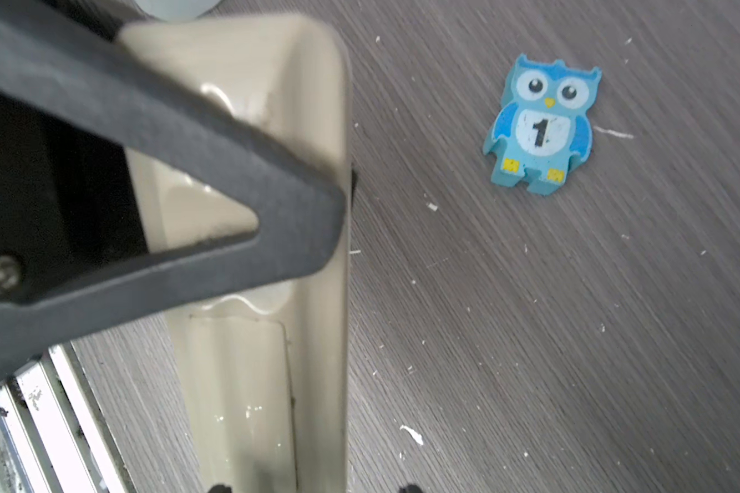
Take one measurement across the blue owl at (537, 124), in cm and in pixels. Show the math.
Actual size ~ 5.3 cm
Opposite edges: (497, 116), (592, 136)
Apparent size = sqrt((592 - 497)**2 + (136 - 116)**2) = 97 px
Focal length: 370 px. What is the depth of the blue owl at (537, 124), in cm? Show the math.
Depth = focal length * actual size / apparent size = 370 * 5.3 / 97 = 20.2 cm
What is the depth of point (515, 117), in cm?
22.1
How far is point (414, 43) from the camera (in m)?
0.251
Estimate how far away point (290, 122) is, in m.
0.068
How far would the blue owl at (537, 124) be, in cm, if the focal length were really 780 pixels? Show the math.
Depth = focal length * actual size / apparent size = 780 * 5.3 / 97 = 42.6 cm
